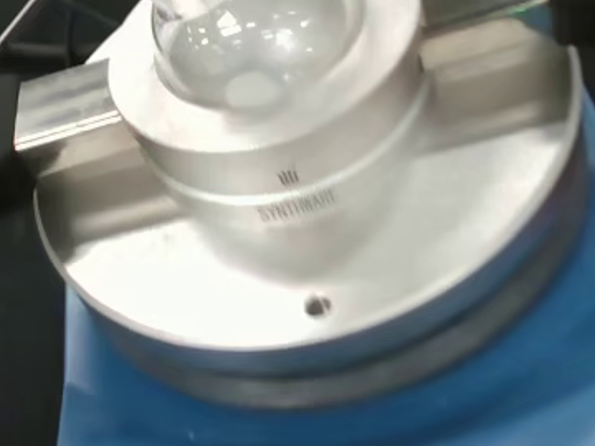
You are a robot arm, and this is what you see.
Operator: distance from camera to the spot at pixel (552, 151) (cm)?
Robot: 25.3cm
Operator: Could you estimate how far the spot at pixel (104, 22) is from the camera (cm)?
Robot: 45.8cm
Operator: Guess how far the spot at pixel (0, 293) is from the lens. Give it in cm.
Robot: 37.0cm
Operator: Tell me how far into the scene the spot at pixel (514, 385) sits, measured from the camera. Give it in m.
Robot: 0.259m
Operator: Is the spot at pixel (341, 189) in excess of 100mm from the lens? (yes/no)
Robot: Yes
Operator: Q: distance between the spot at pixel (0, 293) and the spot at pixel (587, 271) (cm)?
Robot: 21.1cm
